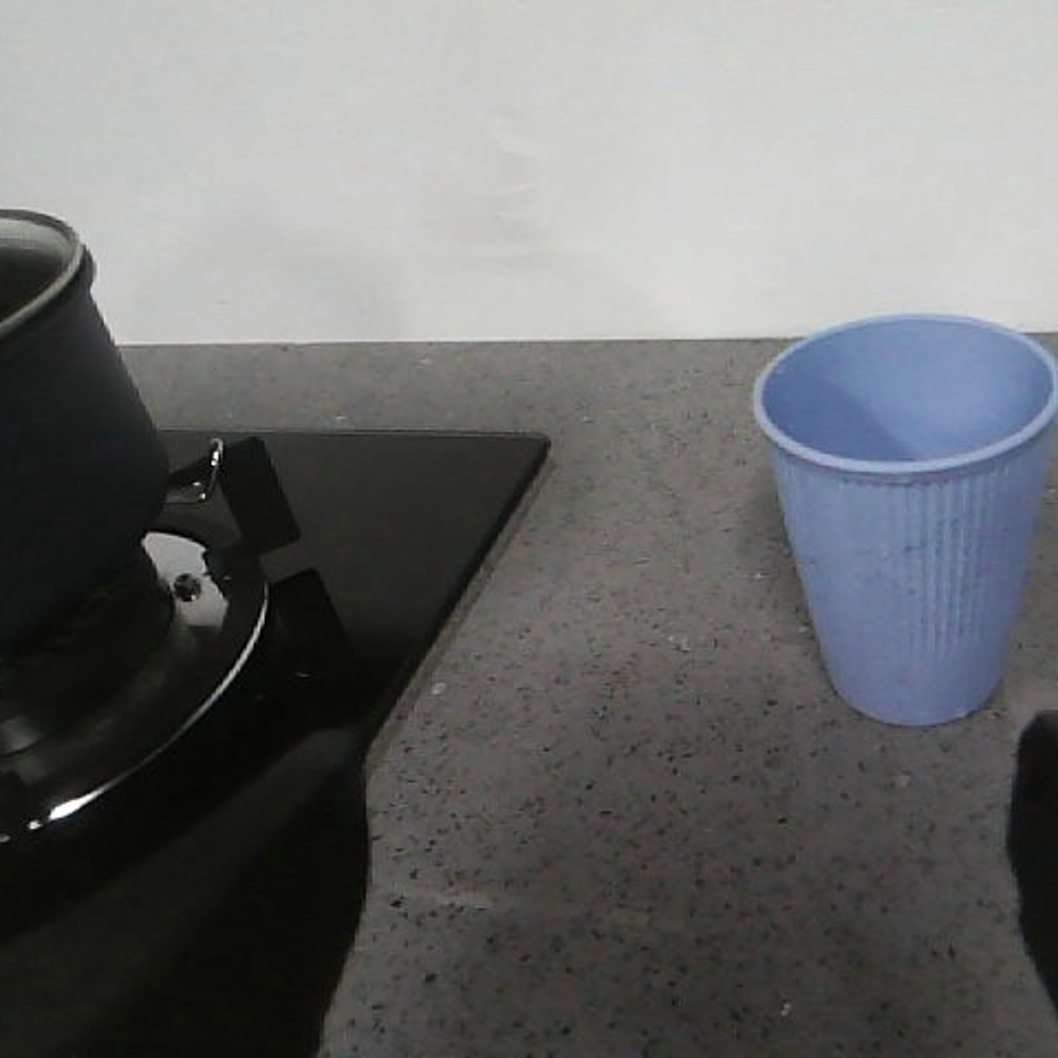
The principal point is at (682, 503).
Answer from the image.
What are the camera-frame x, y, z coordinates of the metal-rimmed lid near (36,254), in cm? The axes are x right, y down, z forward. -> -21.2, -8.2, 35.8
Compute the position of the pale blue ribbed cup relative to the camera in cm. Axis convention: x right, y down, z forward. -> 7.0, -2.5, 34.0
